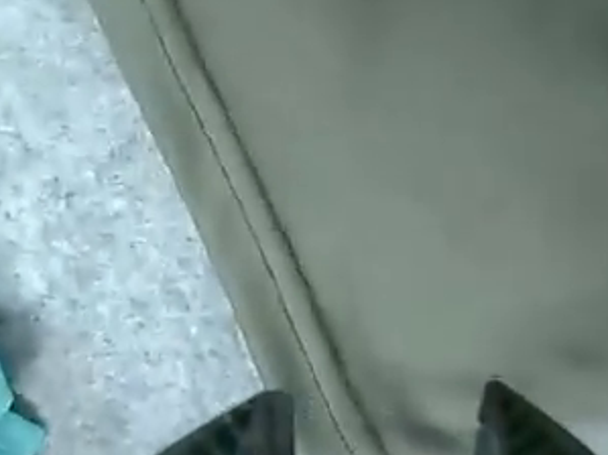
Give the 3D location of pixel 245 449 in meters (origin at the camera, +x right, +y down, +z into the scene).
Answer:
(-0.008, 0.029, 0.119)

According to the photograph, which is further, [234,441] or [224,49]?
[224,49]

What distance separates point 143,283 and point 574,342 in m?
0.113

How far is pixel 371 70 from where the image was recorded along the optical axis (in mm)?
226

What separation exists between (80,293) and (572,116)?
0.442ft

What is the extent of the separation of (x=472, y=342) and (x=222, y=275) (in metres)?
0.067

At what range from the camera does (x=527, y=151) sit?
0.224 m

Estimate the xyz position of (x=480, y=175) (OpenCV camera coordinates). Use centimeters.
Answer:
(4.4, -1.3, 22.6)

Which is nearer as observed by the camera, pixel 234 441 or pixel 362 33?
pixel 234 441

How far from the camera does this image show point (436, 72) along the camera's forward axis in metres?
0.224

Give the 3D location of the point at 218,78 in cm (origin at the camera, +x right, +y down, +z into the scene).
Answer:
(-2.1, -3.7, 23.2)

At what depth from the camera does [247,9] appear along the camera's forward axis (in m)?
0.228

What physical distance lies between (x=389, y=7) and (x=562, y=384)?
0.105 meters

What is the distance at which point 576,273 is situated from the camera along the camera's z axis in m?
0.227

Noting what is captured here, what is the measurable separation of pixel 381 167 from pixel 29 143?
0.091 metres

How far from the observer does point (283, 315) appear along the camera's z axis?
9.44 inches

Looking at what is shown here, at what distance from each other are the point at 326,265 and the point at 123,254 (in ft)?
0.177

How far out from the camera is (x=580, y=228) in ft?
0.737

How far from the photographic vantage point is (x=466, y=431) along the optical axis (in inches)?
9.34

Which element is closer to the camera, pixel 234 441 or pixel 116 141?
pixel 234 441

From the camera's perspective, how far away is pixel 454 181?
227mm
